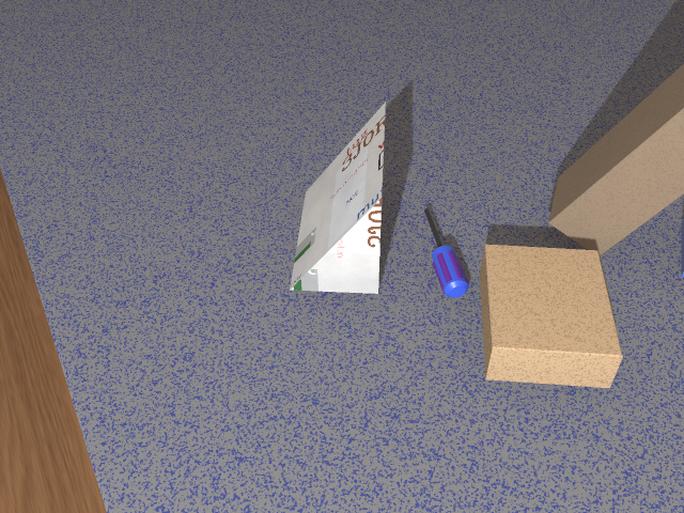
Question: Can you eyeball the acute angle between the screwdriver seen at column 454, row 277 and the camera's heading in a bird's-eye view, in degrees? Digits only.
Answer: 8

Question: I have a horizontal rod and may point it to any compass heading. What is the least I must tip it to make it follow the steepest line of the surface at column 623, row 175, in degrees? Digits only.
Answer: 90

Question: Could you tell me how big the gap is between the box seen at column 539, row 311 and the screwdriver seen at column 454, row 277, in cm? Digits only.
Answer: 1

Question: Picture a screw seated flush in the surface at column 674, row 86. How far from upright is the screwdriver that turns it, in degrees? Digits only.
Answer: 61

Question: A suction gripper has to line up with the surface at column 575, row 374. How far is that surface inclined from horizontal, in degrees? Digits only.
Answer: 90

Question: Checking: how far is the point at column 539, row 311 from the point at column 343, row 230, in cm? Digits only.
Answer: 14

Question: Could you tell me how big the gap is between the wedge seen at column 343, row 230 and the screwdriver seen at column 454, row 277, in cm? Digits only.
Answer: 4

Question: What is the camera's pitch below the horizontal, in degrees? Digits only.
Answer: 44

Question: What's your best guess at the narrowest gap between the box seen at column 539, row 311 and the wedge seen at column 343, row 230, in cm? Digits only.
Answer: 8

